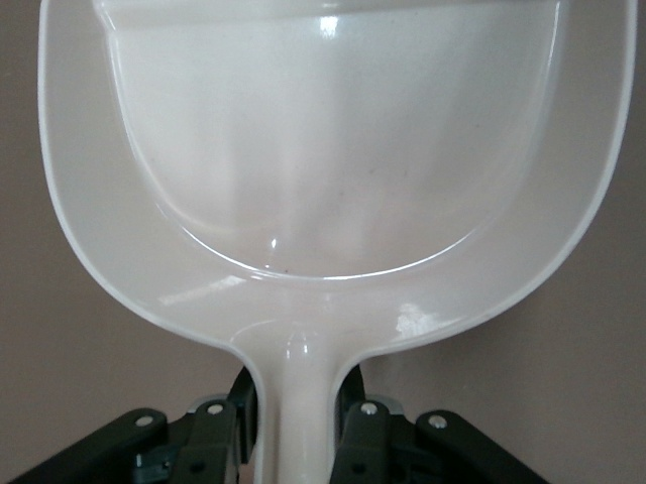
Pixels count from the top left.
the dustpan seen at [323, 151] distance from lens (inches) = 7.7
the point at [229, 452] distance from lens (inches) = 3.7
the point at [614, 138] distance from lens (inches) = 5.4
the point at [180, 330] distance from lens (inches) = 5.6
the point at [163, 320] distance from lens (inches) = 5.6
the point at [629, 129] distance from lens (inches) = 9.0
